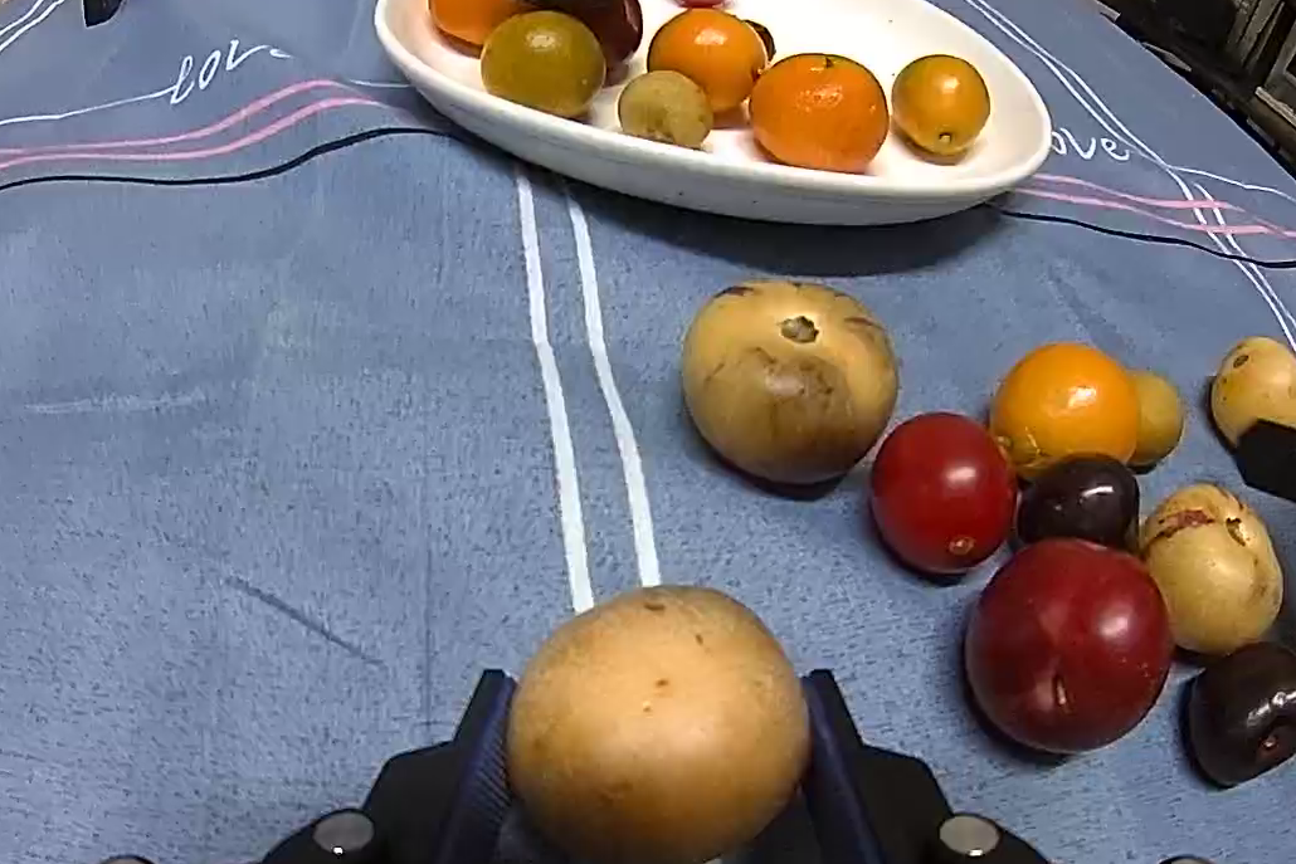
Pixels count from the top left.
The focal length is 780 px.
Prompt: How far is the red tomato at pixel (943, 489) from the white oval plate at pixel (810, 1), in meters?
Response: 0.302 m

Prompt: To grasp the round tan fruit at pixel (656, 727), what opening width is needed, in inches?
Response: 1.7 in

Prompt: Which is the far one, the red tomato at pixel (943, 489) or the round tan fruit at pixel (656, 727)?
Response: the red tomato

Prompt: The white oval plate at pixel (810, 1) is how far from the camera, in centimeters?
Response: 32.0 cm

